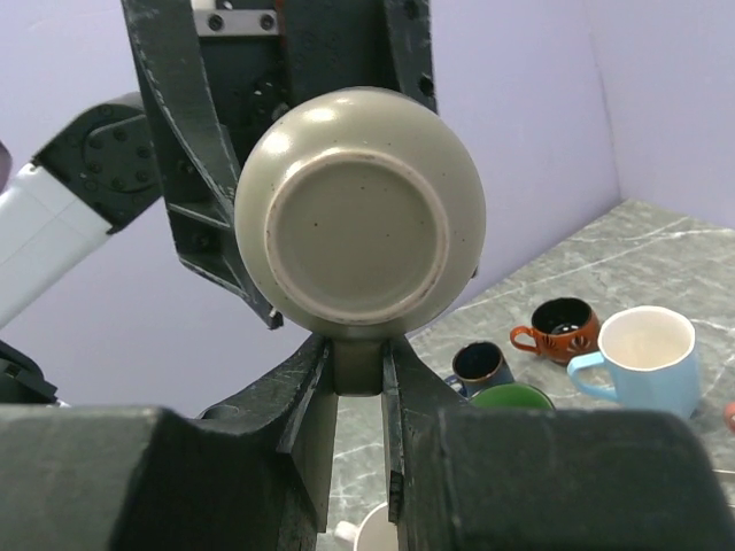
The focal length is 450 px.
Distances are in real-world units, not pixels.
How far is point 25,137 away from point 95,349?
11.31 inches

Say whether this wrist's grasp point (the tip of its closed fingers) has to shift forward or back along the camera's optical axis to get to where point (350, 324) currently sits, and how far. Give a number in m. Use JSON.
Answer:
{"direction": "back", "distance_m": 0.041}

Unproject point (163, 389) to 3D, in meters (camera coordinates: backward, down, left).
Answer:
(-0.686, 0.179, 0.325)

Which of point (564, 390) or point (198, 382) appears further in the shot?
point (198, 382)

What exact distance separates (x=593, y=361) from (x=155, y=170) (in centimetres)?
42.1

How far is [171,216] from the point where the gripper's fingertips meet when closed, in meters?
0.09

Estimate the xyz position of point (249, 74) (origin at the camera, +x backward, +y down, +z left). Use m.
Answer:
(-0.177, -0.079, 0.050)

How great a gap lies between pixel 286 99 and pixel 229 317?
538 mm

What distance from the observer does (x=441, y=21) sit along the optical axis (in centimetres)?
60.8

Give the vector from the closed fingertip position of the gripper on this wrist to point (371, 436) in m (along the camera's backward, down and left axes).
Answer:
(-0.490, 0.214, 0.001)

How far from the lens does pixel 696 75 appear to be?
22.20 inches

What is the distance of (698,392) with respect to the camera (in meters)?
0.44

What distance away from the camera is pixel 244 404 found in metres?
0.08

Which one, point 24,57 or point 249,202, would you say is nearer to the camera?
point 249,202

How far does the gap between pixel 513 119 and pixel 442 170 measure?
66.5 centimetres

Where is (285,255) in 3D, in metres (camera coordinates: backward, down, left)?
(-0.102, -0.004, 0.020)

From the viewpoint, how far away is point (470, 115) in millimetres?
671

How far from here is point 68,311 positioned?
1.961ft

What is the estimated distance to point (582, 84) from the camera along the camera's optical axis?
0.71m

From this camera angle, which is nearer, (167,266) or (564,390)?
(564,390)

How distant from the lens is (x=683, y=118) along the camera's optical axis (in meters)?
0.62

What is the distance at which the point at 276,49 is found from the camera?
0.18 metres

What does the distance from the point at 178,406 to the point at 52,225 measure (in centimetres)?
51.9

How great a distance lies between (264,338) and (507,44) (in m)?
0.57

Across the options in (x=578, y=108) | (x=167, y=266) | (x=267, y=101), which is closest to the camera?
(x=267, y=101)

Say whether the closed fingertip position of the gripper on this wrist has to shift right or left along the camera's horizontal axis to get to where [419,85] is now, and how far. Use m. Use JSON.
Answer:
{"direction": "right", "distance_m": 0.023}

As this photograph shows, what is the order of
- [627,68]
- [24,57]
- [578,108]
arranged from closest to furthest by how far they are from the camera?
[24,57] → [627,68] → [578,108]
